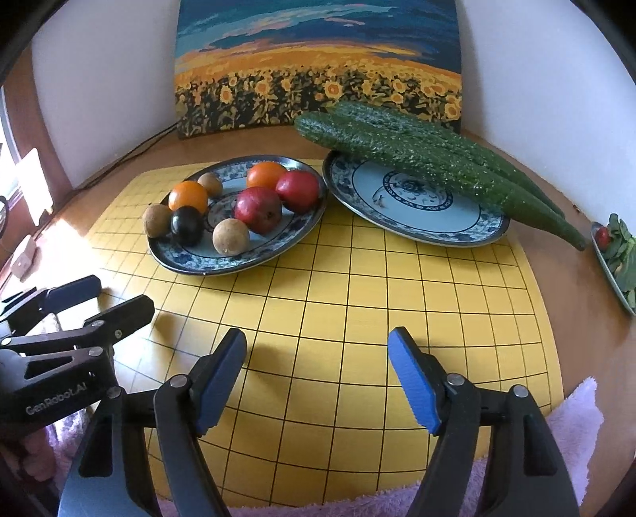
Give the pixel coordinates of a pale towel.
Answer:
(572, 421)

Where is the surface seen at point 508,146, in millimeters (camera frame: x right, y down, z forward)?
(349, -222, 309)

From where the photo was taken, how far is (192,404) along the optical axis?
0.06 meters

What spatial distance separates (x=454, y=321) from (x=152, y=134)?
581mm

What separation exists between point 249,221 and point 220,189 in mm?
71

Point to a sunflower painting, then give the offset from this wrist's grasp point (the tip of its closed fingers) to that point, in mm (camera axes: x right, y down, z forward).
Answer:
(318, 80), offset (-2, -322, 164)

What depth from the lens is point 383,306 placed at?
137 mm

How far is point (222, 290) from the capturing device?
14.6cm

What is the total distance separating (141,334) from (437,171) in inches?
9.47

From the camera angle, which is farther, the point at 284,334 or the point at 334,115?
the point at 334,115

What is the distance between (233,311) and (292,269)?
1.79 inches

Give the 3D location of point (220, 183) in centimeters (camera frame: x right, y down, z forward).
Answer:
(-8.6, -7.4, 19.3)

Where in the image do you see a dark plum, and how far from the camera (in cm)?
(186,225), 14.5 cm

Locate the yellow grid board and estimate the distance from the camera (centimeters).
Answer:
(378,298), 14.1 centimeters

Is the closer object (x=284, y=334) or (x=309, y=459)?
(x=309, y=459)

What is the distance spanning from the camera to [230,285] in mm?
148

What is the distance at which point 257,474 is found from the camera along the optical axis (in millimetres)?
81

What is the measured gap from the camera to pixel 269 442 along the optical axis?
0.301ft

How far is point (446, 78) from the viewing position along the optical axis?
0.881ft

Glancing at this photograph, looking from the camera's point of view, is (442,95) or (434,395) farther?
(442,95)

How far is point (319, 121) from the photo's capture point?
0.642 feet

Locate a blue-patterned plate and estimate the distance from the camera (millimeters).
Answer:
[171,254], 154 millimeters
